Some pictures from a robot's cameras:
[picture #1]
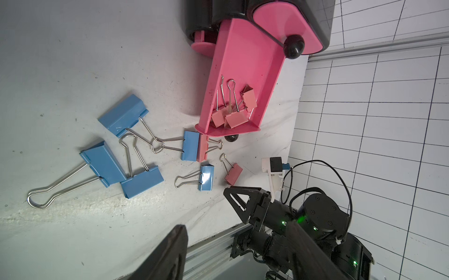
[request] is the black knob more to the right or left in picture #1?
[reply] Right.
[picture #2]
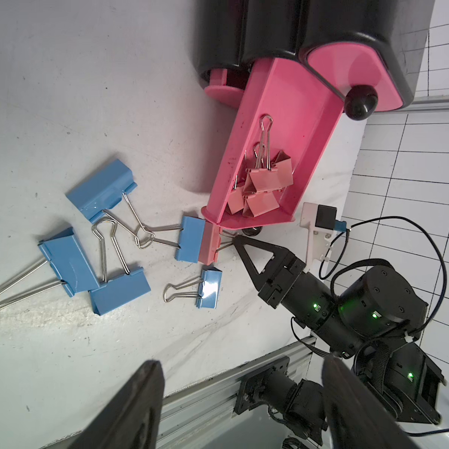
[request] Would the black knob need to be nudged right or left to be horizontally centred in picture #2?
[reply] Left.
